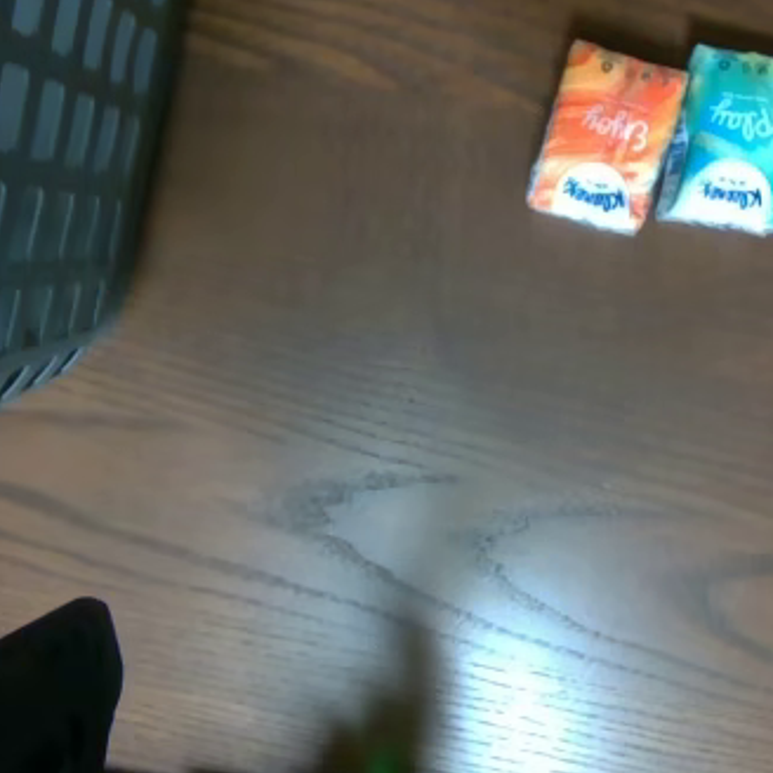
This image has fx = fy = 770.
To reach the orange packet at [618, 104], the hand has to go right.
The arm's lateral step to align the jaws with the teal packet at [734, 147] is 10.8 cm right.
For the fingertips to be even with the orange packet at [618, 104], the arm must advance 27.8 cm.
